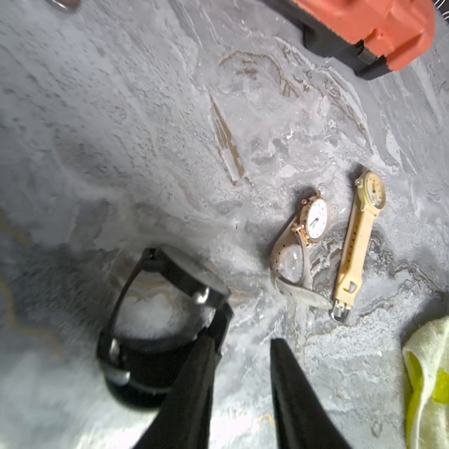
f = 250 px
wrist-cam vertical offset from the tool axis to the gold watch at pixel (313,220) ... 0.5 cm up
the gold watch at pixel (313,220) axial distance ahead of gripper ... 9.1 cm
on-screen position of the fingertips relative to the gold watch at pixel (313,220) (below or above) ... below
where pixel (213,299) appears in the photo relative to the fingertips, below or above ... above
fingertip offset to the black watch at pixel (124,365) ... 5.0 cm left; 1.1 cm down; 0.3 cm forward
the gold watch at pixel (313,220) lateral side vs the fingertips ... right
